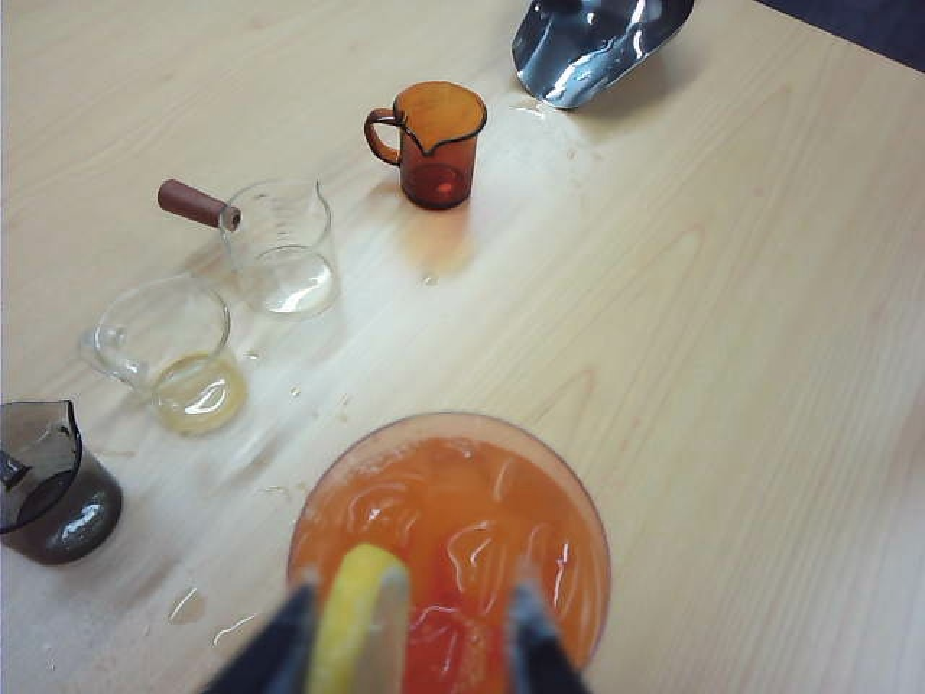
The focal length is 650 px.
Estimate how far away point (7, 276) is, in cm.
39.0
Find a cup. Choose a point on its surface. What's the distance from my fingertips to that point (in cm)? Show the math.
Where the fingertips would meet: pixel (410, 611), depth ≈ 9.5 cm
Cup: pixel (441, 116), depth ≈ 42.4 cm
Ahead = object depth - fingertip depth = 42.4 - 9.5 = 32.9 cm
Right of the fingertips ≈ -1.2 cm
Down from the fingertips ≈ -18.8 cm
Straight-line distance = √(ahead² + right² + down²) = √(32.9² + (-1.2)² + (-18.8)²) = 37.9 cm
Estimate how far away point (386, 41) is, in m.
0.547
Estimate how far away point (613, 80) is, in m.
0.514
